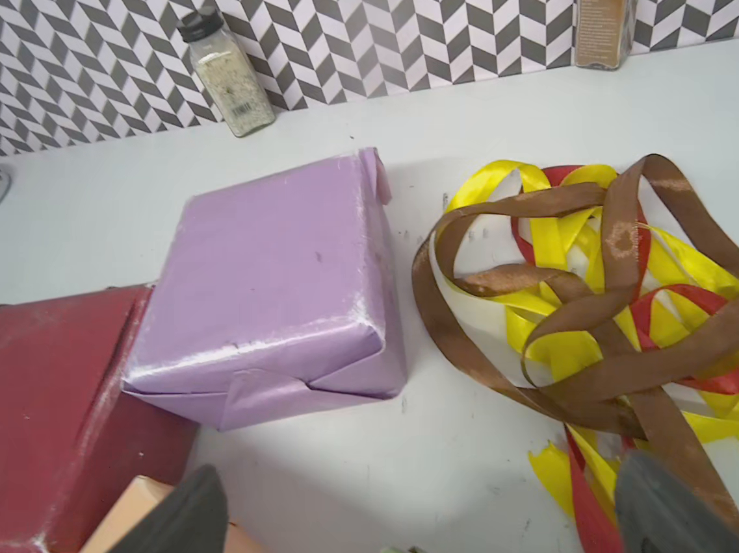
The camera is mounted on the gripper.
Does aligning the hand with the lilac box at <268, 335> involve moving right? Yes or no?
=> no
Does aligning the hand with the dark red box at <21, 446> involve moving right? Yes or no?
=> no
how far in front of the tool tip is the dark red box at <21, 446>, along the approach
Tell me briefly.
=> About 0.082 m along the axis.
Please report the distance between the lens and the lilac box at <268, 335>. Tell me briefly.
=> Estimated at 0.212 m.
